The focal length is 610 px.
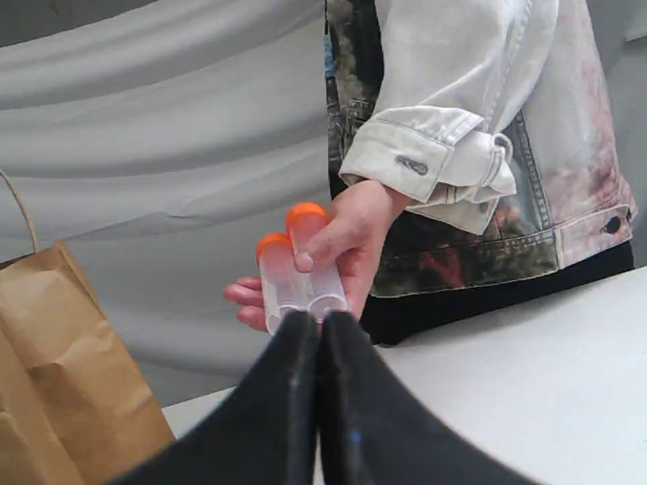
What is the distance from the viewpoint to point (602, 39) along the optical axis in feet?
3.432

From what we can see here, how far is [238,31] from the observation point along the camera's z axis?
89.7 cm

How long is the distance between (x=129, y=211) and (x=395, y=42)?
0.599m

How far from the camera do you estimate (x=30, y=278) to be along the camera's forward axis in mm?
318

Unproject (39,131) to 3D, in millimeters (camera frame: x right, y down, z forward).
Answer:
(-446, -175, 954)

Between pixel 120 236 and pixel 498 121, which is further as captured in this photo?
pixel 120 236

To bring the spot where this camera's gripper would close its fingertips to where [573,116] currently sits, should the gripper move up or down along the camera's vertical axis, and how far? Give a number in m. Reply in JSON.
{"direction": "up", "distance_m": 0.142}

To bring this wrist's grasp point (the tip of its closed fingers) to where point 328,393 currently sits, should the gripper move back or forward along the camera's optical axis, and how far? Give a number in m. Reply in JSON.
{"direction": "back", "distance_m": 0.027}

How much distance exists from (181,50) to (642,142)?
808mm

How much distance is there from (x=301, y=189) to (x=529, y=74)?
1.547 ft

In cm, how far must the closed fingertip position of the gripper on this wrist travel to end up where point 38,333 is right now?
23.3

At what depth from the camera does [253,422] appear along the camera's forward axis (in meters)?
0.077

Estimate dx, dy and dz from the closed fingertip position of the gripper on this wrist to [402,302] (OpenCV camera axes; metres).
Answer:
(0.088, 0.043, 0.558)

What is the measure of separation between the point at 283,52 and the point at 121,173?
317 millimetres

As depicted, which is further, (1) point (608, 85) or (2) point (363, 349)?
(1) point (608, 85)

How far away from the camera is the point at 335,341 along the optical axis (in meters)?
0.101

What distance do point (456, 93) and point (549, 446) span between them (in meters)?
0.265

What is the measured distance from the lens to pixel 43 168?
0.963 metres

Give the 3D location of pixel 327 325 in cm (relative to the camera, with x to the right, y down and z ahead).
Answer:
(0.1, 1.5, 10.8)

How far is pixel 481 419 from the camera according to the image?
0.486m

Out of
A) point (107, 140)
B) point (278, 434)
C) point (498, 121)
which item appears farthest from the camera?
point (107, 140)

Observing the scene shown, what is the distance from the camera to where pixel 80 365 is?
1.047 feet

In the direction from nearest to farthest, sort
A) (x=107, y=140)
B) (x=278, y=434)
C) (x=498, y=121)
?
(x=278, y=434) < (x=498, y=121) < (x=107, y=140)

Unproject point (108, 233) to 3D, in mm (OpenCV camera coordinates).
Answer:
(-342, -15, 976)

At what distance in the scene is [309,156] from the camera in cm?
94.5

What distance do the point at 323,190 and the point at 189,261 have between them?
0.243 meters

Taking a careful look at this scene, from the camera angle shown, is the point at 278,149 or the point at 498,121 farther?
the point at 278,149
